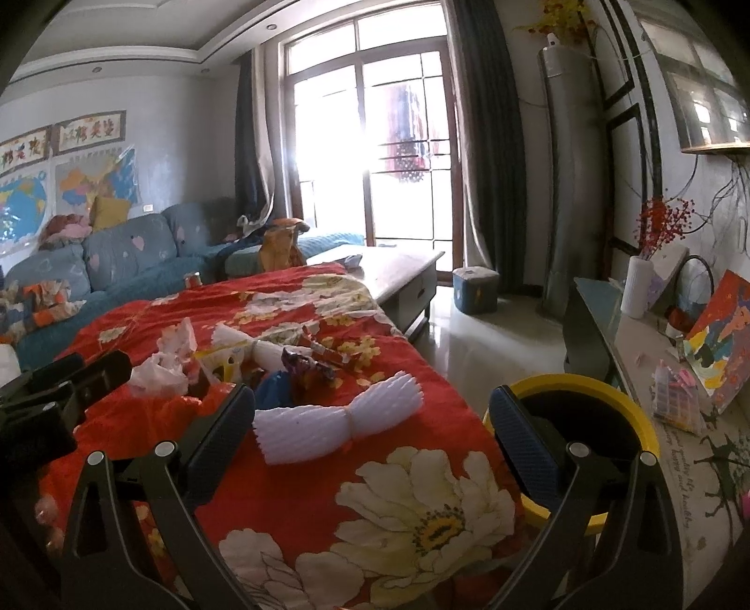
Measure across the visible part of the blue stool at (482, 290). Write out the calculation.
Actual size ~ 28.8 cm
Edges: (453, 290), (498, 290)
Size in pixels = 498 - 453 = 45 px
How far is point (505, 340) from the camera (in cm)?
143.2
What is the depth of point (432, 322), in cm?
171.0
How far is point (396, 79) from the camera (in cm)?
188.0
